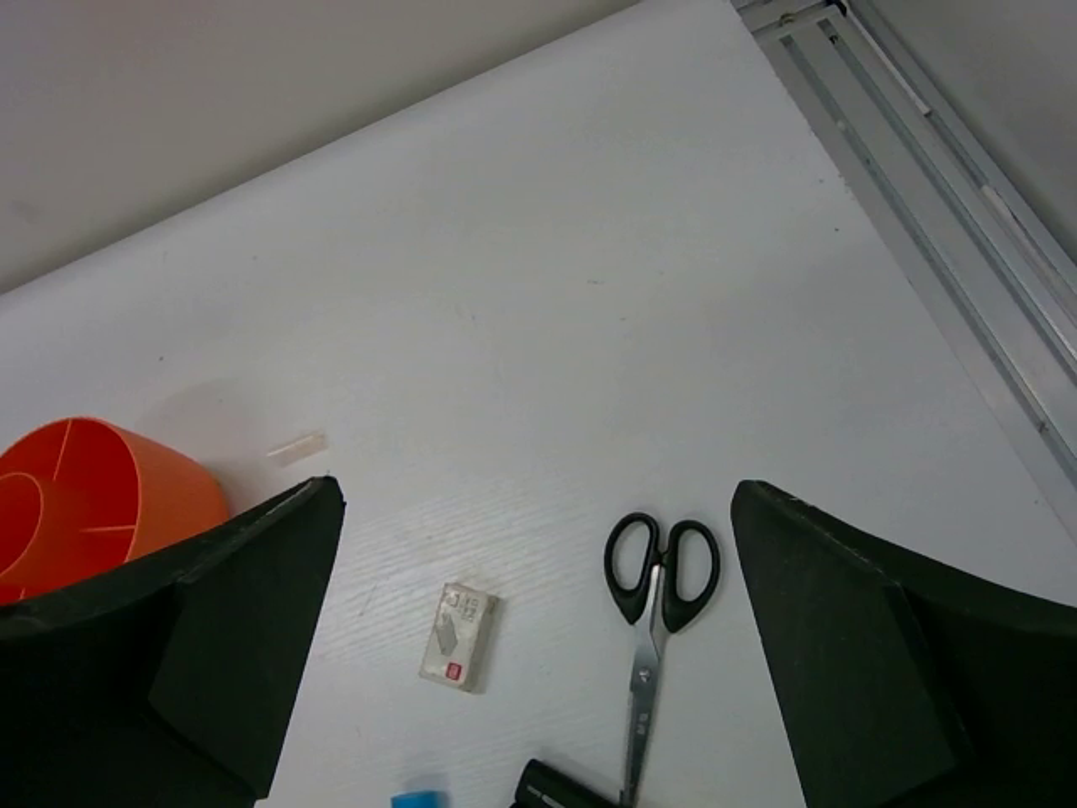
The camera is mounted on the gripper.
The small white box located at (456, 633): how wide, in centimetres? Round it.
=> 3 cm or so.
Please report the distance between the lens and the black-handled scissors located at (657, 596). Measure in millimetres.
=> Close to 368 mm.
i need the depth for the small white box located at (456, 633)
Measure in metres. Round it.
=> 0.38 m or so.
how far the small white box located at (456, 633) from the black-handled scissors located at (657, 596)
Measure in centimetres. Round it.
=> Around 12 cm, point to point.
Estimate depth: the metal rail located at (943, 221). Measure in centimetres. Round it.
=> Roughly 42 cm from the viewpoint.
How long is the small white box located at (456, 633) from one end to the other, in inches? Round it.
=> Roughly 2 in at its longest.
